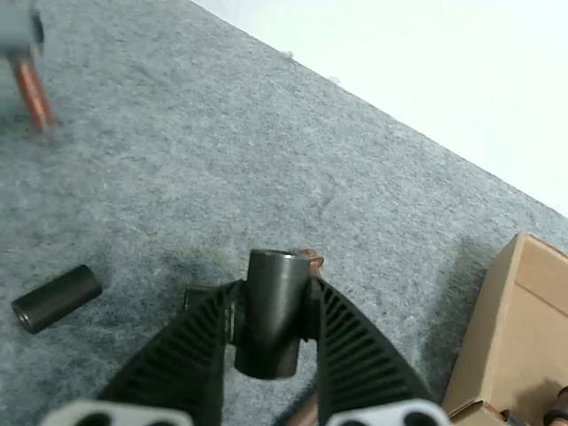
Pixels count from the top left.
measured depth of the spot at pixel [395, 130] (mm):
425
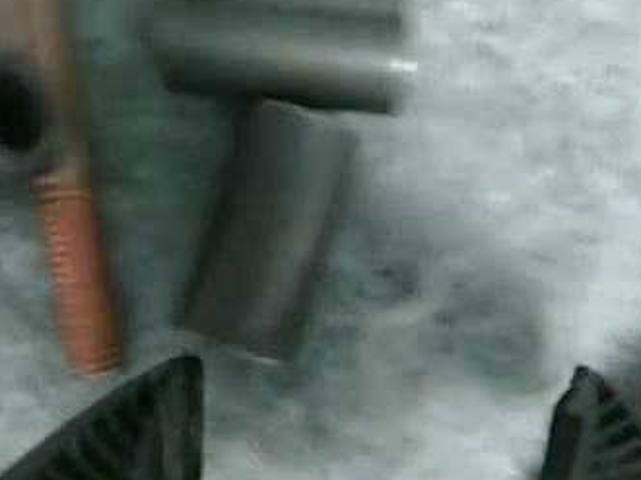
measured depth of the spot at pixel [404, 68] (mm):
116
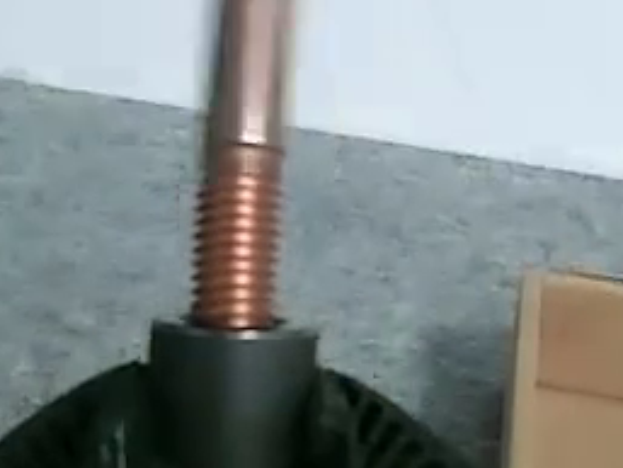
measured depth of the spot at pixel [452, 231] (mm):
413
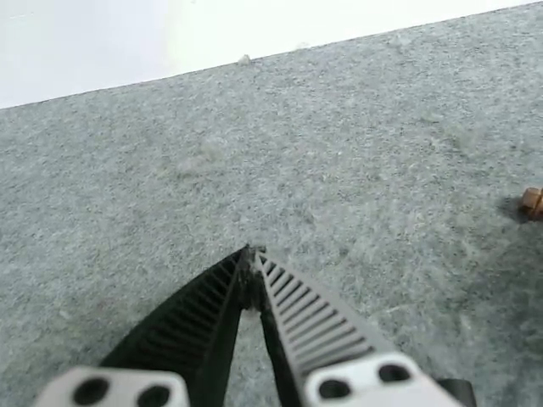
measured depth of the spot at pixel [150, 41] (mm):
393
